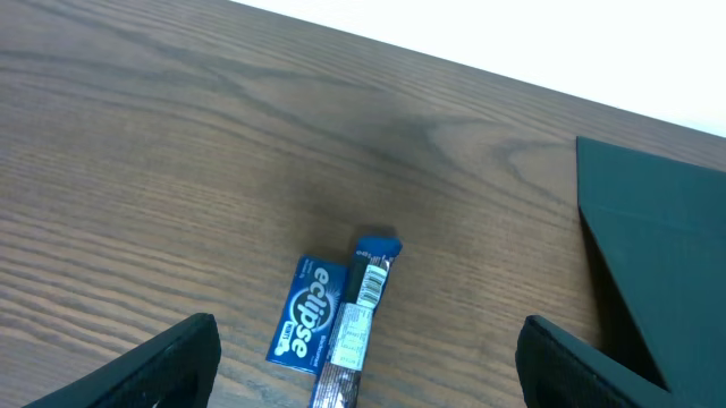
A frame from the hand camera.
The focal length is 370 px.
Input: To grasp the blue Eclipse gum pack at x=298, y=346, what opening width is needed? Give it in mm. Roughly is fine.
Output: 37
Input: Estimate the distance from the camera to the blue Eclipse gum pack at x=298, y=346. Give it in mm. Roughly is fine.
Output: 249
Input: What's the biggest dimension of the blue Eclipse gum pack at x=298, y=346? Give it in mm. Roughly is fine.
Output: 75
